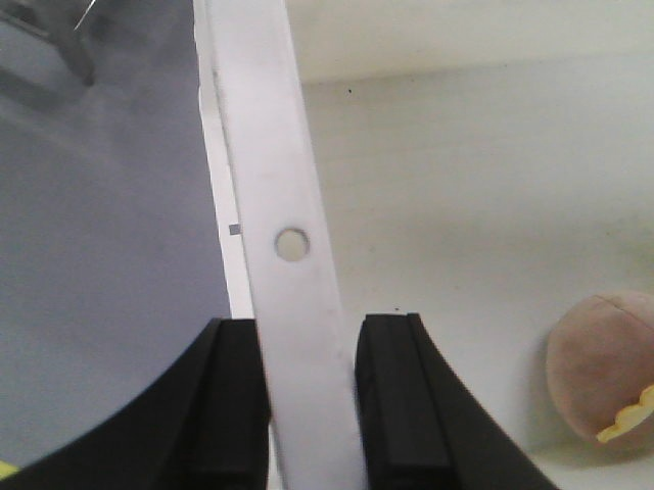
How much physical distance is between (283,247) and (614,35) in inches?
15.22

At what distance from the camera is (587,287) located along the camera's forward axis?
336mm

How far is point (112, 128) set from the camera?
1.134m

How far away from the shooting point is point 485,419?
0.080 m

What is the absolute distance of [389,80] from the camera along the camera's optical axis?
1.206ft

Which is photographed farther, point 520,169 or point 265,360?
point 520,169

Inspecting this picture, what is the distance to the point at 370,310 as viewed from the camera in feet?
1.041

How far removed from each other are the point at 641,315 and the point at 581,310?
0.032 metres

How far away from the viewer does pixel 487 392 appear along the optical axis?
0.304 meters

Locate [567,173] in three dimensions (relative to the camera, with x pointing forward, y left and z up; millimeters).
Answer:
(357, -177, 35)

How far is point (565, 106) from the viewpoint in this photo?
1.220 ft

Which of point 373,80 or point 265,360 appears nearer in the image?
point 265,360

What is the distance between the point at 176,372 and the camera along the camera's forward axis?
8.9 centimetres

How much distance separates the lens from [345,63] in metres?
0.346

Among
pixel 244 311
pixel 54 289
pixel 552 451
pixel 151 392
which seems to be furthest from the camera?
pixel 54 289

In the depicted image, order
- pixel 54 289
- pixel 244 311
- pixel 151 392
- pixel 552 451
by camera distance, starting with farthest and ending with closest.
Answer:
pixel 54 289 > pixel 552 451 > pixel 244 311 > pixel 151 392

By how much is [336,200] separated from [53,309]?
979 millimetres

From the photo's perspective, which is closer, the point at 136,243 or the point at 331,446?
the point at 331,446

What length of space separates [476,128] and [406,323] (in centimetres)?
28.4

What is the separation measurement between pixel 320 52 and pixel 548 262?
0.670 feet

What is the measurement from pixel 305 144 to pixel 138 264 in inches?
42.97

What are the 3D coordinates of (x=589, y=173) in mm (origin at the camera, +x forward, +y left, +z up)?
(360, -194, 35)

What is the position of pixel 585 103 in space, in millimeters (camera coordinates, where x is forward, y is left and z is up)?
(376, -199, 88)
